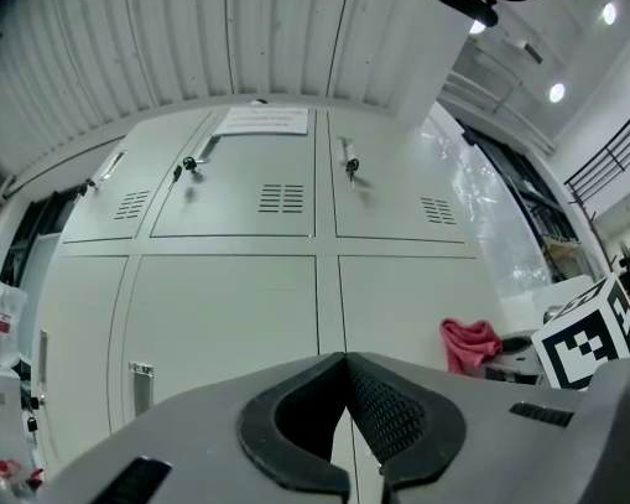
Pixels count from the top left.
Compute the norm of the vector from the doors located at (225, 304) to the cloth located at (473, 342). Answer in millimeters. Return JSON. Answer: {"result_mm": 290}
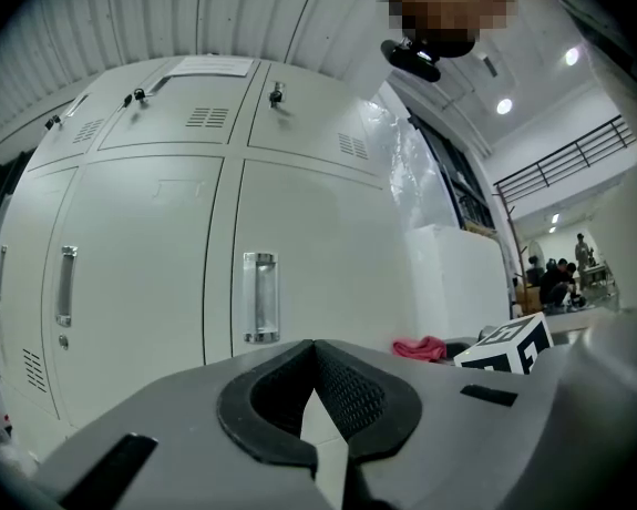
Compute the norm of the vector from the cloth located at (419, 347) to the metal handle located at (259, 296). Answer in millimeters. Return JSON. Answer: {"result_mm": 228}
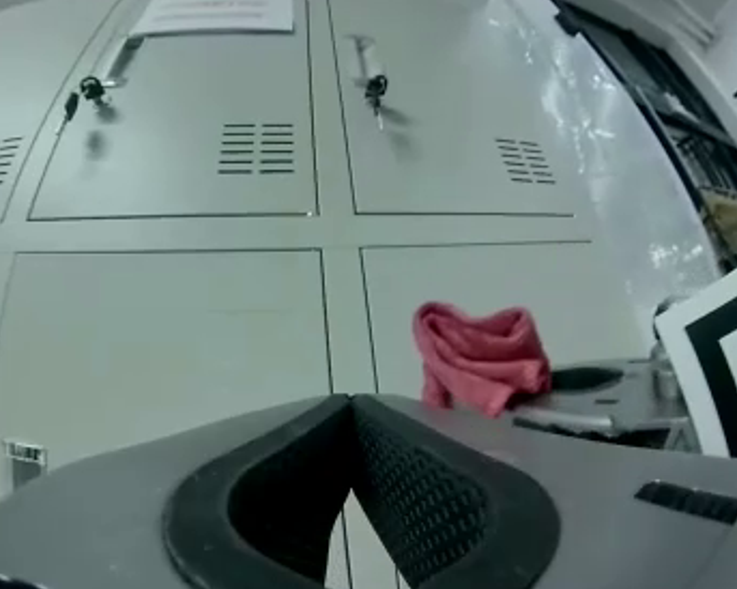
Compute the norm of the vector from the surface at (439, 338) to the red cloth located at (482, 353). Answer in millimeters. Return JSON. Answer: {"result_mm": 24}
